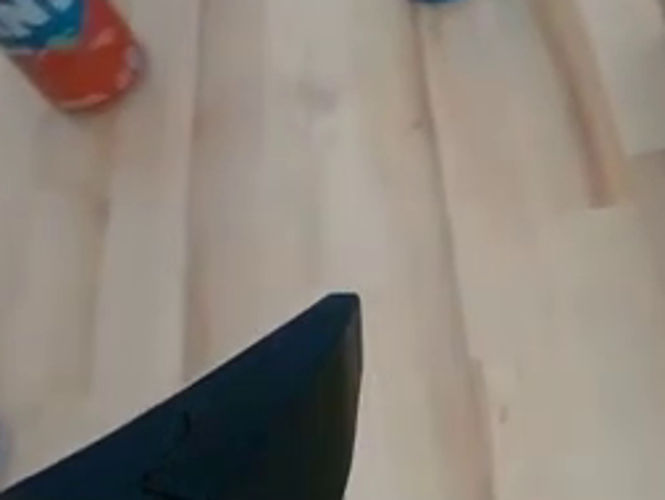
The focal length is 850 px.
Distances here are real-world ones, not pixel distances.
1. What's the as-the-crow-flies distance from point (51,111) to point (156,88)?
0.067 m
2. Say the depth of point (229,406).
0.076 m
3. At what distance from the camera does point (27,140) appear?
0.540 m
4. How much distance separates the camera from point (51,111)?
0.547 m
